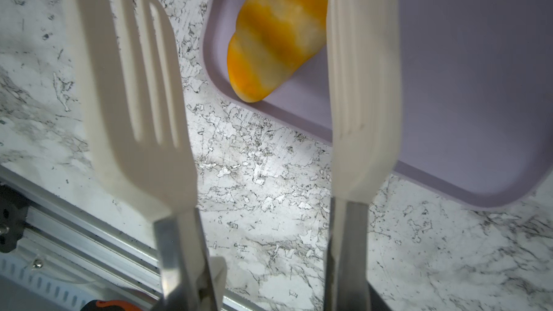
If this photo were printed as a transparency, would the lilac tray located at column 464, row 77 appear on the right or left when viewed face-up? Right.
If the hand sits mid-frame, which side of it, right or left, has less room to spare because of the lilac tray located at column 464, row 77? Right.
